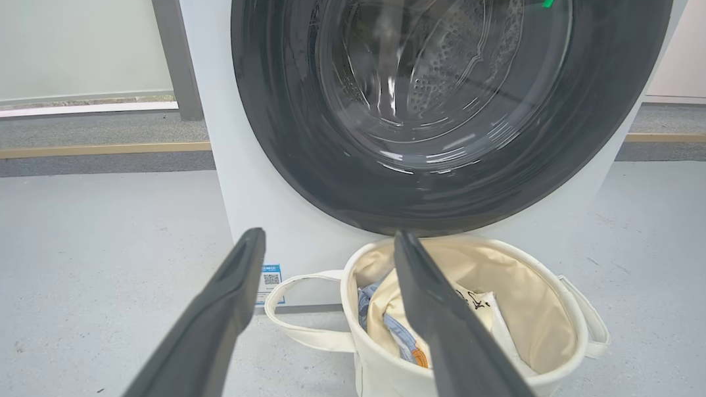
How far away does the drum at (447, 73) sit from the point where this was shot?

Close to 0.449 meters.

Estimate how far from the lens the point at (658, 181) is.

The point at (658, 181) sits about 1.163 meters away.

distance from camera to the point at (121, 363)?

Depth: 0.546 meters.

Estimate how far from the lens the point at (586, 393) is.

About 0.535 meters from the camera.

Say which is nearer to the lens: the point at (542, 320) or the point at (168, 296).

The point at (542, 320) is in front.

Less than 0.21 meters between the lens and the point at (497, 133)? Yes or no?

No.

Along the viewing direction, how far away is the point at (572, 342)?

Around 0.388 meters.

